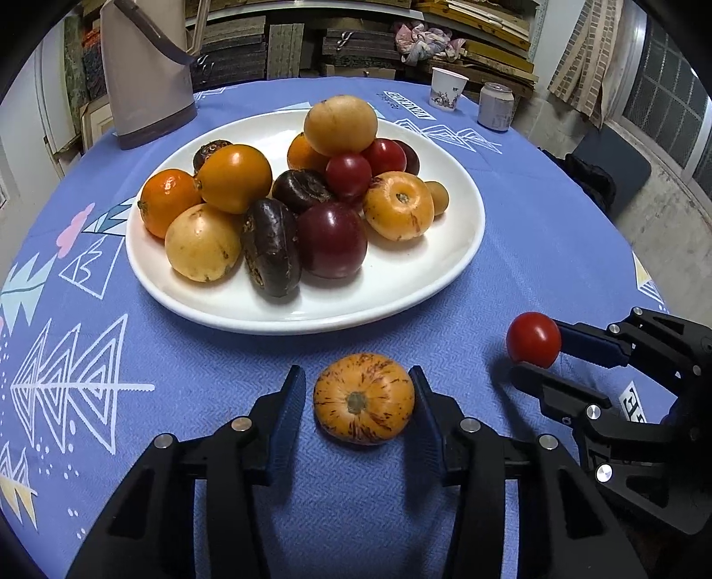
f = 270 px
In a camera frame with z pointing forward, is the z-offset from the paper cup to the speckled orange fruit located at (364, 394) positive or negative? Negative.
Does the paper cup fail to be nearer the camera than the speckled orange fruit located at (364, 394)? Yes.
